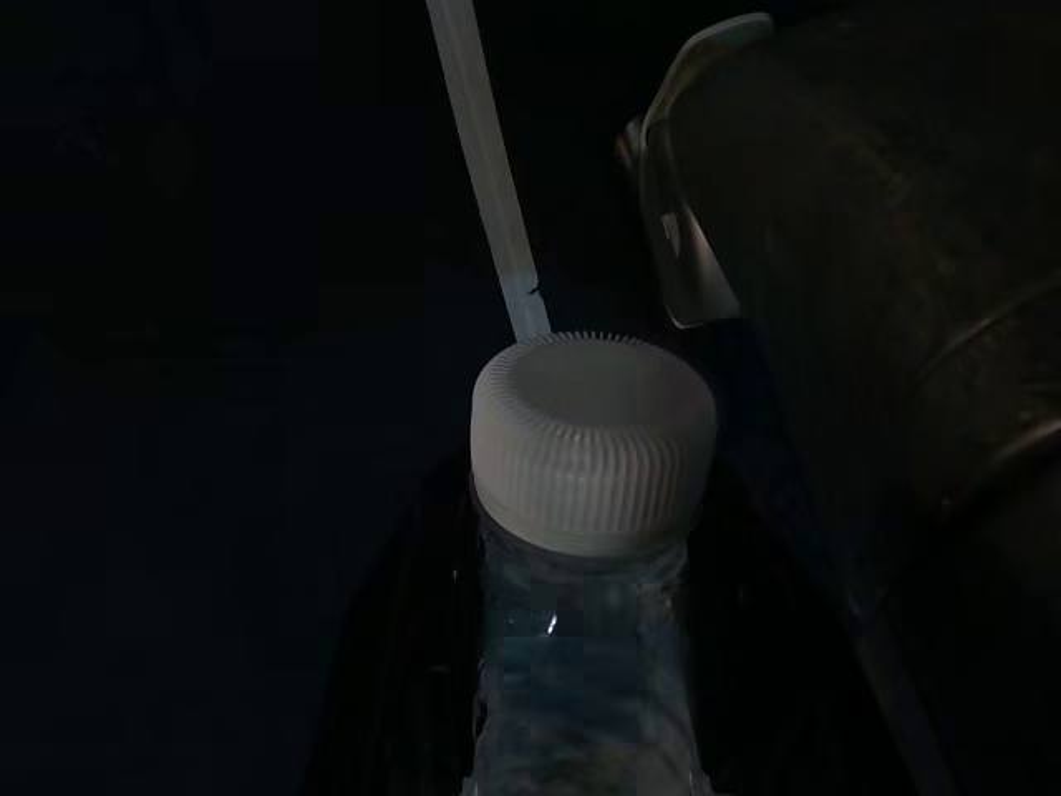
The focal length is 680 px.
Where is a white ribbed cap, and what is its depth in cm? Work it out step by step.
Location: (591, 423)
Opposite edges: (472, 437), (712, 453)
Apparent span = √((712 - 472)² + (453 - 437)²) = 241 px
Actual span ≈ 2.6 cm
Depth = focal length × actual span / apparent span = 680 × 2.6 / 241 = 7.3 cm
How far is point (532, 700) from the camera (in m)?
0.075
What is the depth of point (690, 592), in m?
0.076
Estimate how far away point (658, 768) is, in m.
0.076
